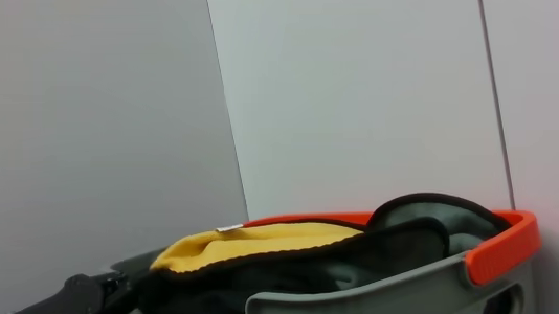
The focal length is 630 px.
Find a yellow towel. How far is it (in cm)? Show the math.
Pixel: (201, 250)
Edges: (156, 259), (336, 225)
Apparent size = sqrt((336 - 156)^2 + (259 - 225)^2) = 183 px
Real size: about 16.4 cm
Depth = focal length * real size / apparent size = 630 * 16.4 / 183 = 56.5 cm
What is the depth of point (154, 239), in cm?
82.2
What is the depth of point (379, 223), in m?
0.59
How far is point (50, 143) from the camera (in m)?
0.77
